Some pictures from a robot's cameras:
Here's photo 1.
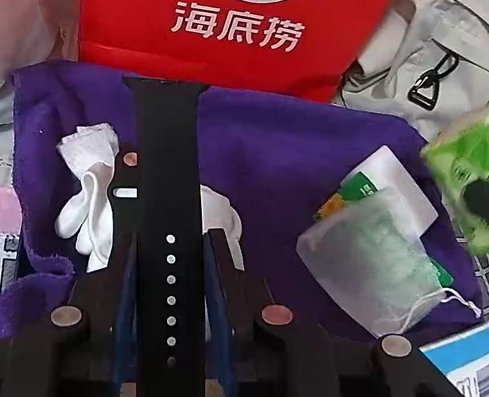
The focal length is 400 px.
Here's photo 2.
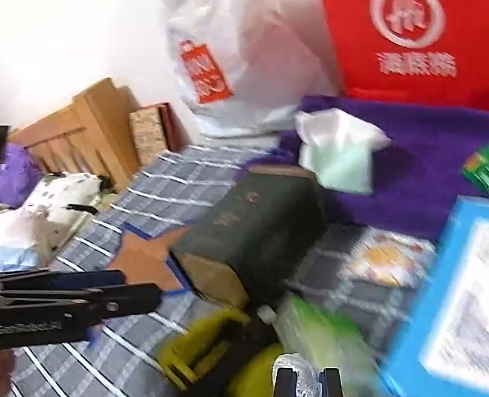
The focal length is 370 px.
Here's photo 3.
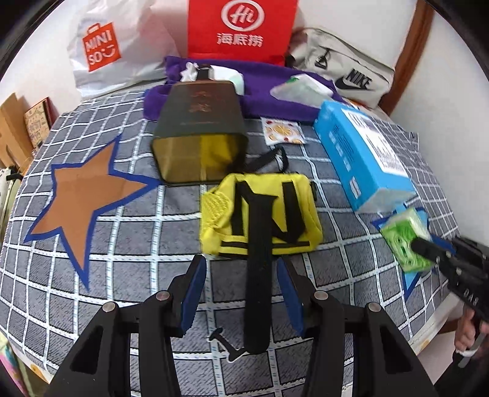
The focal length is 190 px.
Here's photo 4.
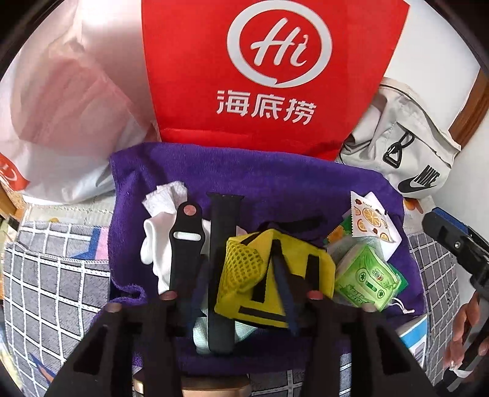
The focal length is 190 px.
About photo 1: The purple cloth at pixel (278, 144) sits 33 cm from the camera.
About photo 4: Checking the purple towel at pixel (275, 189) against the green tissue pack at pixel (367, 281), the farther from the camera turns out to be the purple towel.
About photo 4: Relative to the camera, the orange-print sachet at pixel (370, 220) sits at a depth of 17 cm.
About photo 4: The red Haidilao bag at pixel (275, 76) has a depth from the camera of 13 cm.
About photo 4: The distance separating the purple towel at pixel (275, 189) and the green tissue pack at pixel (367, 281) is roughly 14 cm.
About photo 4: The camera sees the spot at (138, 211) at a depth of 16 cm.
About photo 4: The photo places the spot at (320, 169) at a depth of 21 cm.
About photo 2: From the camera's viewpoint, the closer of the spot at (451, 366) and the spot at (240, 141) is the spot at (451, 366).
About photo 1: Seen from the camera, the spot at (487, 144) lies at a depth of 17 cm.
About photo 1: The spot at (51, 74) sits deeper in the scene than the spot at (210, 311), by 14 cm.
